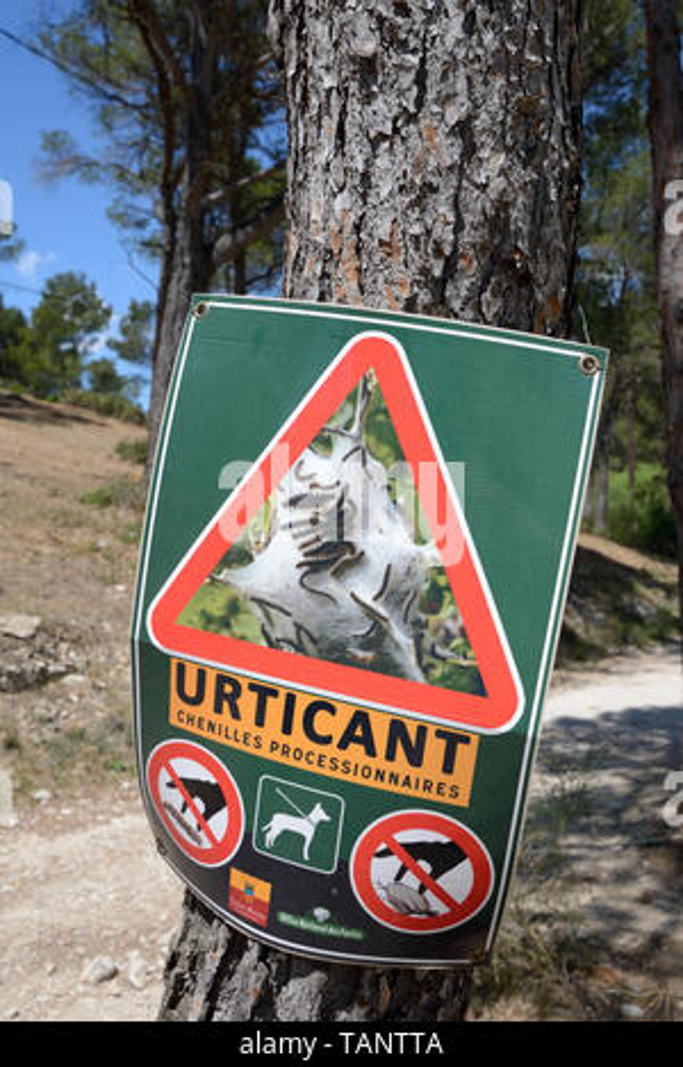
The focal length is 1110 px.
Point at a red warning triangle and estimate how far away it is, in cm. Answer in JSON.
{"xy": [435, 515], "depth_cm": 64.7}
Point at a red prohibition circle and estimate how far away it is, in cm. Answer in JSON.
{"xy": [392, 840], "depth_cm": 65.1}
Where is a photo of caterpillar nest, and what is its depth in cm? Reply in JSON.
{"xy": [344, 563], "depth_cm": 66.0}
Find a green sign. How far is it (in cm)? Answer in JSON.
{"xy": [356, 619], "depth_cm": 65.3}
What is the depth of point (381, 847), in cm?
65.2
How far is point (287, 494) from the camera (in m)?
0.67
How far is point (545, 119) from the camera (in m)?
0.71
